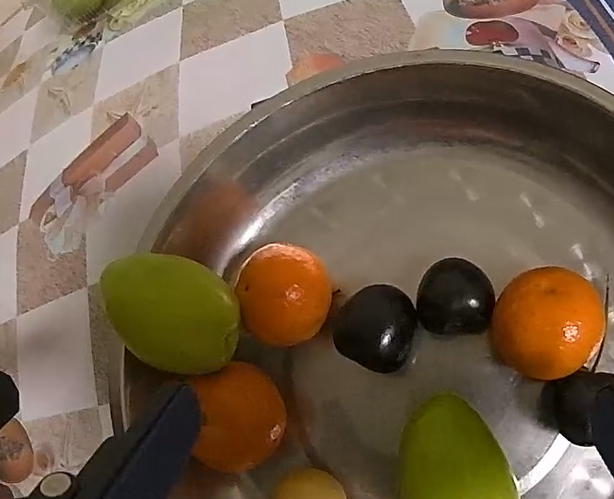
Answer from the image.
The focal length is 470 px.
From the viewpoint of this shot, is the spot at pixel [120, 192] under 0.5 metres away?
yes

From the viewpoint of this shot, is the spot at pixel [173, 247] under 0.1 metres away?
no

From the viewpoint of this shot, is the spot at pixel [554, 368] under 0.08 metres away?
no

